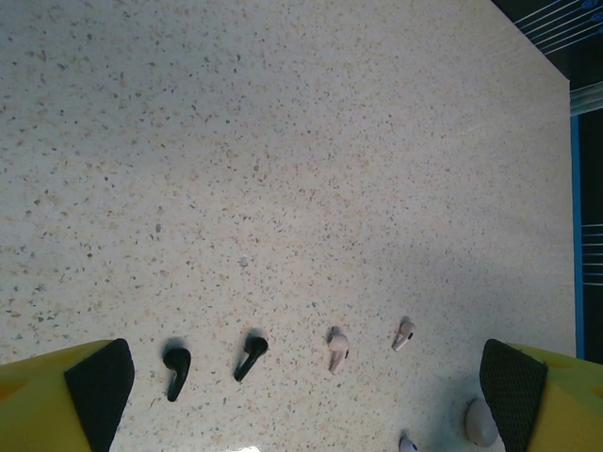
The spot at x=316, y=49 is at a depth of 13 in.
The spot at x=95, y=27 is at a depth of 9 in.
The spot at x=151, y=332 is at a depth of 9 in.
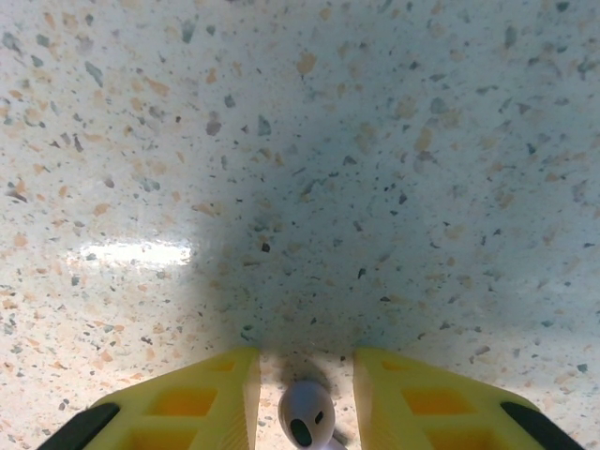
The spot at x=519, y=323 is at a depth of 3 in.
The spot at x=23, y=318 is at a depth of 4 in.
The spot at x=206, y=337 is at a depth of 4 in.
